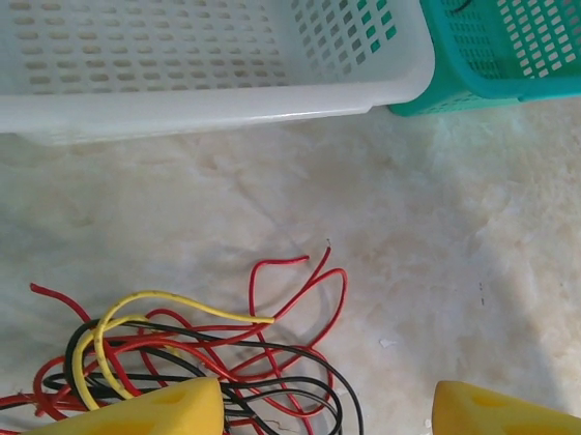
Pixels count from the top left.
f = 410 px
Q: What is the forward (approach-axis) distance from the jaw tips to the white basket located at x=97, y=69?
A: 20.8 cm ahead.
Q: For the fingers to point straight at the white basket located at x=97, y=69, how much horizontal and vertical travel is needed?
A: I'd say 14.5 cm left and 6.4 cm up.
